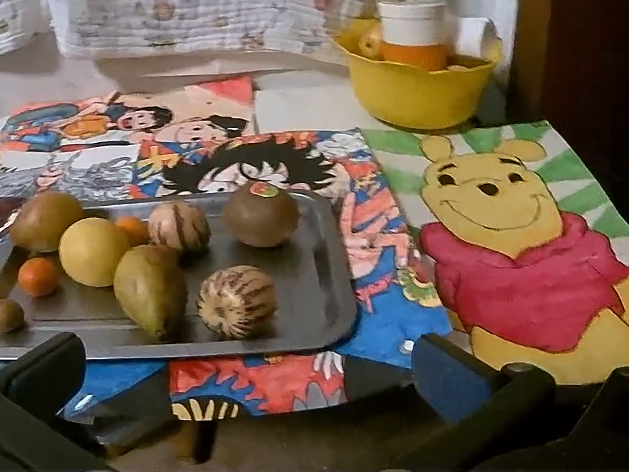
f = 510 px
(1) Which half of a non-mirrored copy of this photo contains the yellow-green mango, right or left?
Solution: Left.
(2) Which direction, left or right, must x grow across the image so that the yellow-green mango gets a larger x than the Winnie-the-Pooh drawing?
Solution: Left.
